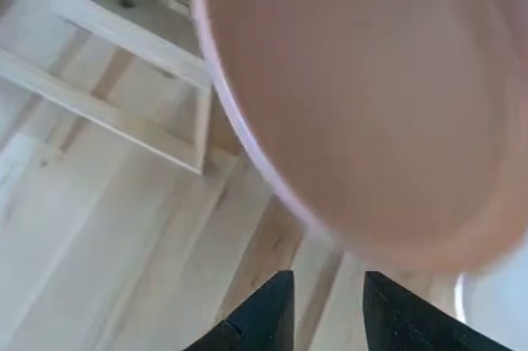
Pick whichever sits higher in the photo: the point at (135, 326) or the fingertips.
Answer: The fingertips
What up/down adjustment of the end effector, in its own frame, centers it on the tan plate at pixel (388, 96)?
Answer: 4.8 cm up
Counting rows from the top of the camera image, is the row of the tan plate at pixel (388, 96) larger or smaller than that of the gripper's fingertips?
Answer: Smaller
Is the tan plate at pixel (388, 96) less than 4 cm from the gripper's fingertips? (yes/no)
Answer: No
